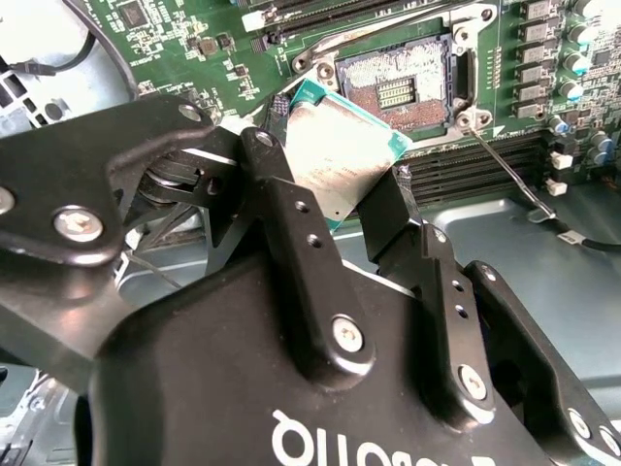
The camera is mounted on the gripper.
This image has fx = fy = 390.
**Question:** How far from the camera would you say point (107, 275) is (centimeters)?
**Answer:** The depth is 6.4 cm.

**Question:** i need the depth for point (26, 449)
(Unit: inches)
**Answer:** I'd estimate 8.6 in.

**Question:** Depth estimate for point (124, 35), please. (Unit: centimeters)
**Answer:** Estimated at 19.4 cm.

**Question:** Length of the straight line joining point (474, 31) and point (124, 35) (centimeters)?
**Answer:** I'd say 17.5 cm.

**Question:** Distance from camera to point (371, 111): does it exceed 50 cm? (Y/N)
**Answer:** N.

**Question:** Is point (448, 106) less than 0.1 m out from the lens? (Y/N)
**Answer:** N.

